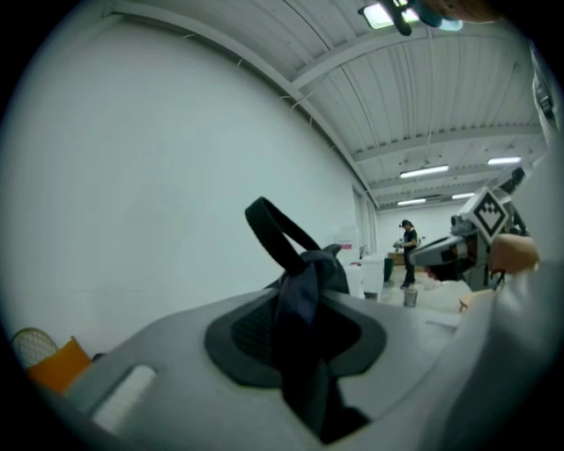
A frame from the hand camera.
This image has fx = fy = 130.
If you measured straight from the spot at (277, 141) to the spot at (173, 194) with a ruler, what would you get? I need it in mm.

Looks like 1098 millimeters.

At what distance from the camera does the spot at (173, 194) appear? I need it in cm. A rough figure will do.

Approximately 61 centimeters.

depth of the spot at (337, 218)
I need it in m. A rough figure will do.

Depth: 2.21 meters.

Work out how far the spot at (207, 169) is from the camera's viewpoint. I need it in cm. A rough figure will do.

76 centimeters.

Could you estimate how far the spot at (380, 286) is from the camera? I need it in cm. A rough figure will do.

The depth is 237 centimeters.

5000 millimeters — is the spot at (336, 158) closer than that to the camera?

Yes

